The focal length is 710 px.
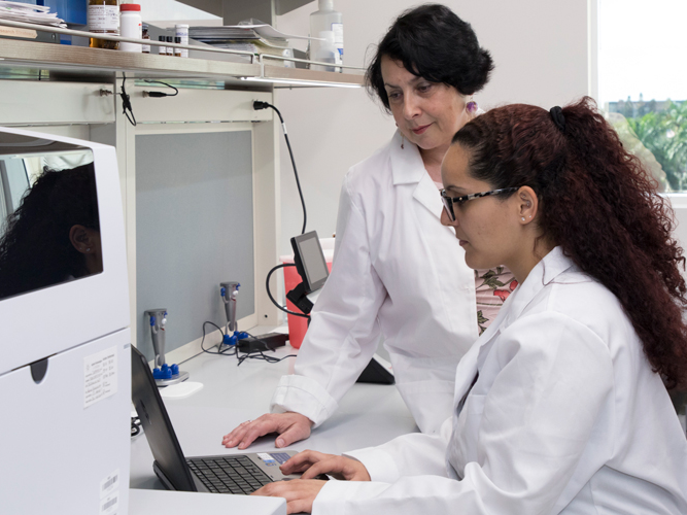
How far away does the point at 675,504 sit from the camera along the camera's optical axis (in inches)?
38.8

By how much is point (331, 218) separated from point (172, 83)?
5.00 feet

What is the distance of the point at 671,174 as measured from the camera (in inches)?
133

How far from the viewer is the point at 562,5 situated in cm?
291

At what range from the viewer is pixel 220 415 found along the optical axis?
149cm

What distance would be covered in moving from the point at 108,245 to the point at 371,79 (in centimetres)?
96

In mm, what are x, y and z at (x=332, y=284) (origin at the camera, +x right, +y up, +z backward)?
(-24, -59, -1523)

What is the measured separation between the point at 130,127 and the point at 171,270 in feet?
1.43

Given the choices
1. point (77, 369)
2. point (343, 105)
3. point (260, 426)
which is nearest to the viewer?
point (77, 369)

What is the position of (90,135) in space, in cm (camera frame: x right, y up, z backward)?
(-56, 27, -156)

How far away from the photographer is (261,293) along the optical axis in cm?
241

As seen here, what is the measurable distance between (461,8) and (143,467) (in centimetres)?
242

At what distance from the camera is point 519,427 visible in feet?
2.86

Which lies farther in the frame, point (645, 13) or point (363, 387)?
point (645, 13)

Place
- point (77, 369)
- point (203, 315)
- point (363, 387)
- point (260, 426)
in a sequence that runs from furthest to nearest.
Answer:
point (203, 315)
point (363, 387)
point (260, 426)
point (77, 369)

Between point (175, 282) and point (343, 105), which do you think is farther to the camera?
point (343, 105)

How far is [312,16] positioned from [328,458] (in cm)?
175

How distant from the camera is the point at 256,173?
2.38 m

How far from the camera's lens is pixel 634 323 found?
947 millimetres

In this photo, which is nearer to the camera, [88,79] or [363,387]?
[88,79]

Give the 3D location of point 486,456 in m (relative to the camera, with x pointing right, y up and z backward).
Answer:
(0.18, -0.25, -0.91)

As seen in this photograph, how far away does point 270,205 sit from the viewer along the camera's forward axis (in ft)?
7.80

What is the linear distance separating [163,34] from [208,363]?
886 mm
